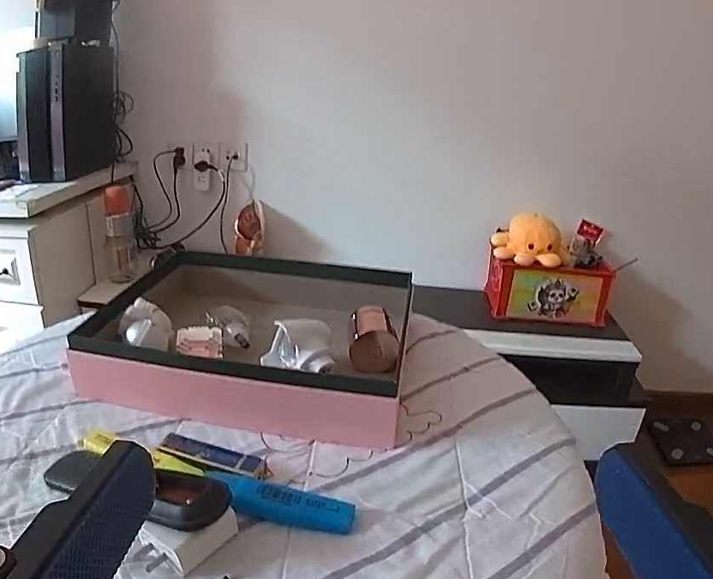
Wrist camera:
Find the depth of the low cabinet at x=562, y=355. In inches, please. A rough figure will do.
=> about 48 inches
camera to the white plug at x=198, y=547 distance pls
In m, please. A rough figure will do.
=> about 0.27 meters
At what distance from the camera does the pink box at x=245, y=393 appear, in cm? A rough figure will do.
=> about 39 centimeters
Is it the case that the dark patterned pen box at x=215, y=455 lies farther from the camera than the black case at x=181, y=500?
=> yep
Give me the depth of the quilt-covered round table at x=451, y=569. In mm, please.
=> about 274 millimeters
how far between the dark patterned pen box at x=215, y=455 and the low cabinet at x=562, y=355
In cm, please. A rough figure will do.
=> about 106 centimeters
